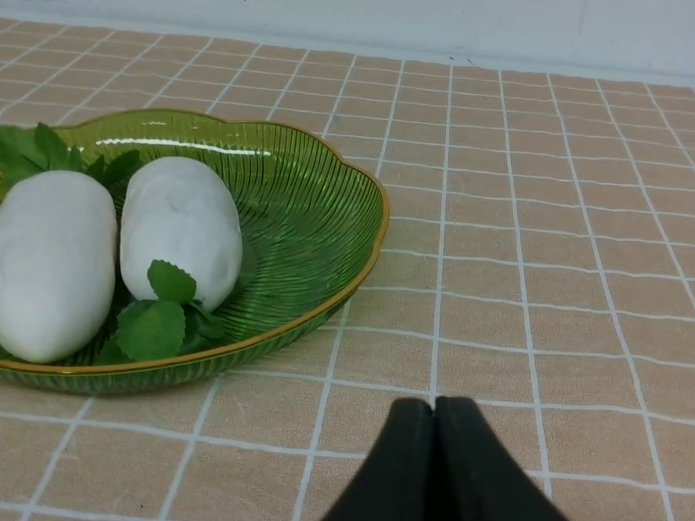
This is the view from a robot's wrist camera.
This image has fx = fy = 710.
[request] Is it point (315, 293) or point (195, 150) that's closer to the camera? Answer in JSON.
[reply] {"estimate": "point (315, 293)"}
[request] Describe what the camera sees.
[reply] A tabletop covered with a tan cloth patterned with a white grid stretches back to a pale wall. On the left is a ribbed dish with a gold rim, holding two rounded white objects and some leaves. Dark gripper fingers show at the bottom edge of the view.
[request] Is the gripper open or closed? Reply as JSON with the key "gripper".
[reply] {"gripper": "closed"}
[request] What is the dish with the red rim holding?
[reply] The rim is gold, not red; it holds two white objects and leaves.
